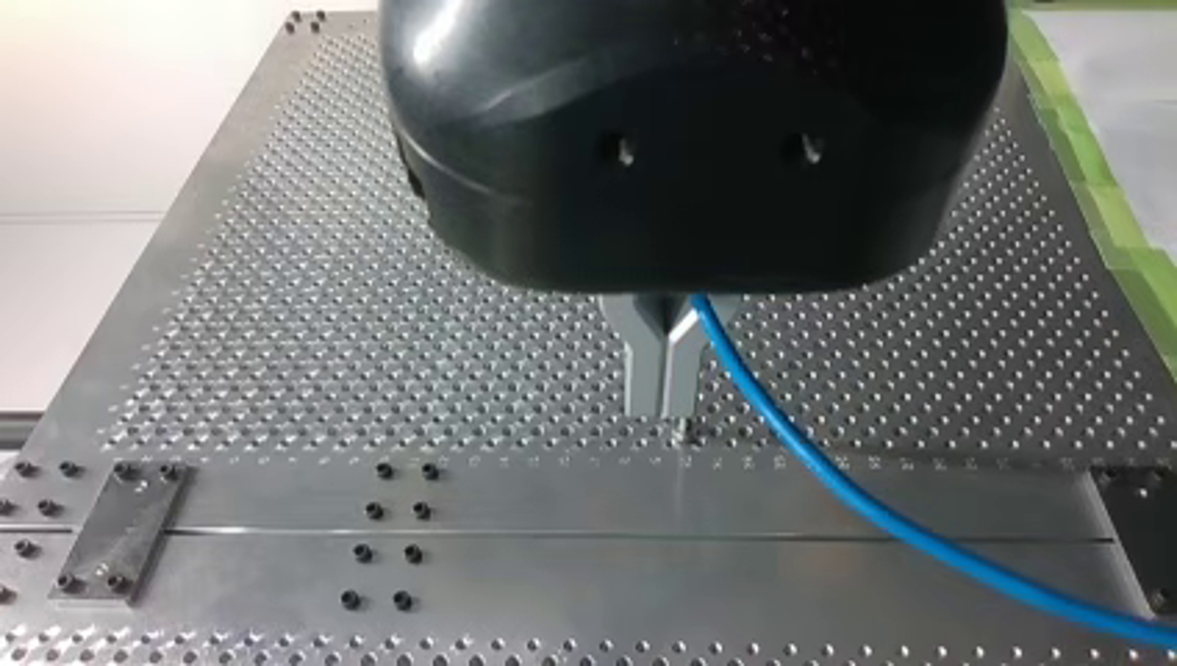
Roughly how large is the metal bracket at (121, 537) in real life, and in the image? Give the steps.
Physical size ~ 9.6 cm
Opposite edges: (89, 603), (159, 464)
Size in the image = sqrt((159 - 89)**2 + (603 - 464)**2) = 156 px
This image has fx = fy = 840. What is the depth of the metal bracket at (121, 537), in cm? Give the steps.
Depth = focal length * physical size / size in the image = 840 * 9.6 / 156 = 51.7 cm
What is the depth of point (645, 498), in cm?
53.0
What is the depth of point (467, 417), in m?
0.58
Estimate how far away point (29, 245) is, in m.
1.85
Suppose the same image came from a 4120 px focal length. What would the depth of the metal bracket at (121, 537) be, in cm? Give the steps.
Depth = focal length * physical size / size in the image = 4120 * 9.6 / 156 = 253.5 cm
